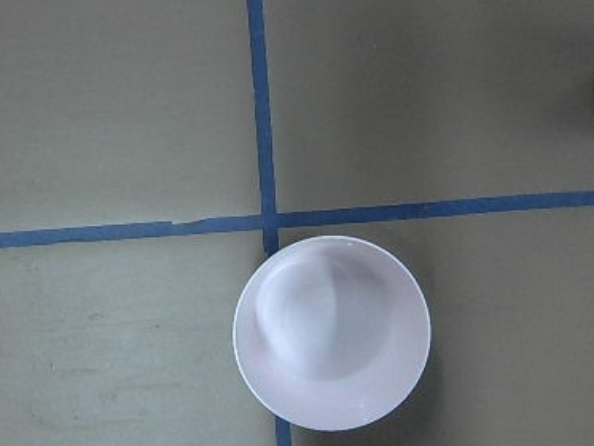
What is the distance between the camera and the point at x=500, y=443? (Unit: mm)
508
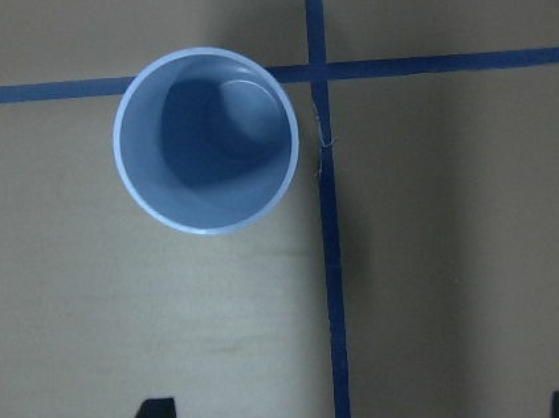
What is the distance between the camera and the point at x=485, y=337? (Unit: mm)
397
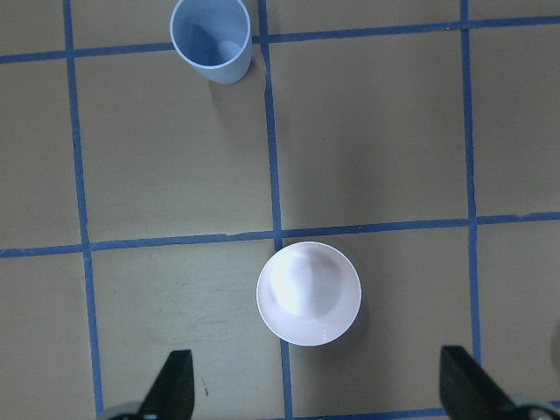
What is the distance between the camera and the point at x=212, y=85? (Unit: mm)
487
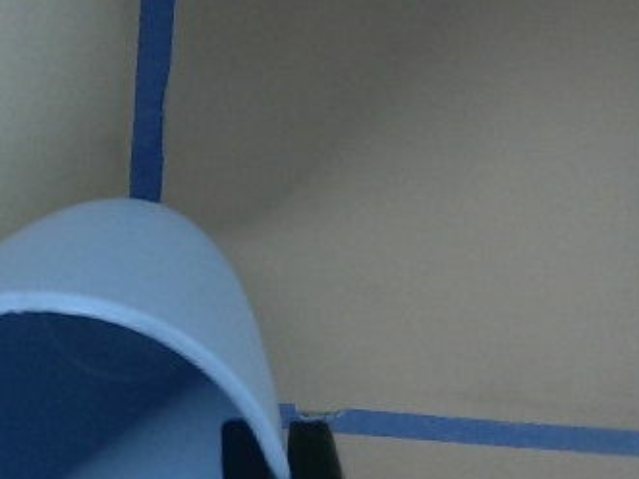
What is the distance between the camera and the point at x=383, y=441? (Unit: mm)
313
